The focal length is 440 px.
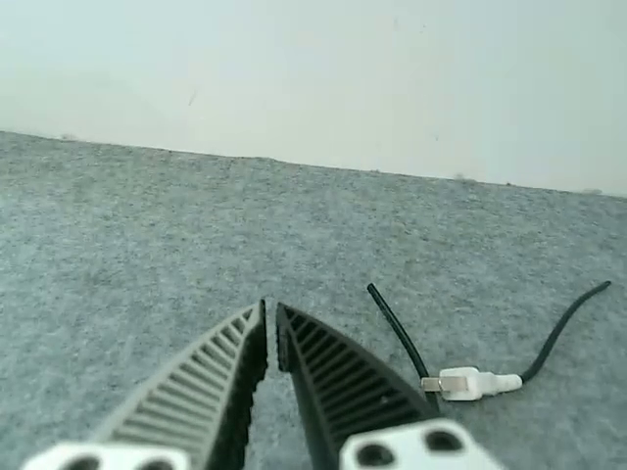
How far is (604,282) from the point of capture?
0.301 meters

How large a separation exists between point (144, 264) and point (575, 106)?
0.369 meters

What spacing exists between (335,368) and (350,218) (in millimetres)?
261

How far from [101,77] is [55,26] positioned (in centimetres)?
5.5

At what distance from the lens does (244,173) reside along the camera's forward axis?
1.334 feet

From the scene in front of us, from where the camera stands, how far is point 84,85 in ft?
1.379

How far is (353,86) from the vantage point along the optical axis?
392 mm

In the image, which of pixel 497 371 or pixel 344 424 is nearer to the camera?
pixel 344 424

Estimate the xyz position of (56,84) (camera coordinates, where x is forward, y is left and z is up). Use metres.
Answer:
(0.423, 0.244, 0.144)

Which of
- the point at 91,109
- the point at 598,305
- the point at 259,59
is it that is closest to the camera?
the point at 598,305

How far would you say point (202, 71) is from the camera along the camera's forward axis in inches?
15.81

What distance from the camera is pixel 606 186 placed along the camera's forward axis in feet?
1.338

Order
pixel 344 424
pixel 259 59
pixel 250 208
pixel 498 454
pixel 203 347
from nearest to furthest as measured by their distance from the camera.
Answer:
pixel 344 424, pixel 203 347, pixel 498 454, pixel 250 208, pixel 259 59

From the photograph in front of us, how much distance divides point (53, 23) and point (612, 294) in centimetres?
49.9

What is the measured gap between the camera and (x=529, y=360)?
9.66 inches

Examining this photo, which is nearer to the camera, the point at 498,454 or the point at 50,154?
the point at 498,454

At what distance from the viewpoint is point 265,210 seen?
1.172 ft

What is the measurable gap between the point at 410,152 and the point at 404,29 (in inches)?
4.12

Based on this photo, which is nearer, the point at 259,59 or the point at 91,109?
the point at 259,59

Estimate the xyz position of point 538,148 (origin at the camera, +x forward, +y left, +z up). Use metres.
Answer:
(0.398, -0.203, 0.079)

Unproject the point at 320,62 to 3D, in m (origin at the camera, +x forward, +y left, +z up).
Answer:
(0.386, -0.008, 0.151)

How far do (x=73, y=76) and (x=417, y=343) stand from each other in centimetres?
39.1

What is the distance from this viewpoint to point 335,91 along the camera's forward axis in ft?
1.300
